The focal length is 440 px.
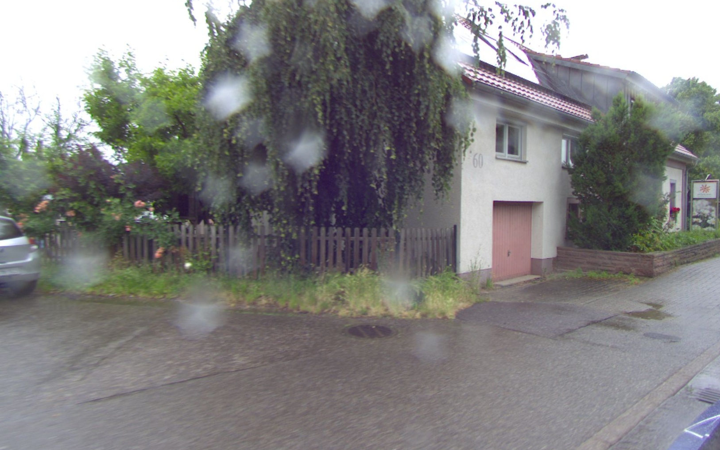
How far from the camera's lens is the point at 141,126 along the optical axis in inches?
390

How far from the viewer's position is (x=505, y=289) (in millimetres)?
9442

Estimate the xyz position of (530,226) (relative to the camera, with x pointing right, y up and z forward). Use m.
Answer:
(4.50, -0.02, 11.80)

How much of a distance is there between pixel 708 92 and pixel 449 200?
46289mm

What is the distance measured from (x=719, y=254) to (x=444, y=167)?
43.7 ft

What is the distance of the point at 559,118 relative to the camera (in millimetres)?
11406

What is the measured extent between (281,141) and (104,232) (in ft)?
15.6

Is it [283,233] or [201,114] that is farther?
[283,233]

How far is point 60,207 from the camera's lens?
9076 millimetres

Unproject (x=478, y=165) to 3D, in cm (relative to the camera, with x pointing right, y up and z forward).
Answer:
(252, 122, 947)

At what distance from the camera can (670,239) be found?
13.0 m

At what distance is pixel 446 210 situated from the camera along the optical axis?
9424mm

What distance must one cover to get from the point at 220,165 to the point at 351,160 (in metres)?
2.43

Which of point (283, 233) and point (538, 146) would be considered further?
point (538, 146)

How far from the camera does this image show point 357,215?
877 cm

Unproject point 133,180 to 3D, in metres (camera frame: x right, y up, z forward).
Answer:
(-4.94, 0.94, 9.41)

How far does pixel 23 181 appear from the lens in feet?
30.9

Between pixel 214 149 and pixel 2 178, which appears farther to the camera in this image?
pixel 2 178

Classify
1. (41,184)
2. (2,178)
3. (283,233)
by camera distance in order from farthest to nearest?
1. (41,184)
2. (2,178)
3. (283,233)

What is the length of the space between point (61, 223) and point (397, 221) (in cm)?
730

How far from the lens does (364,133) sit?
666cm

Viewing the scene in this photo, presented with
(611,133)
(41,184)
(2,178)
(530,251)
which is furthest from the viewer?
(530,251)

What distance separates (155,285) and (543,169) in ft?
31.2
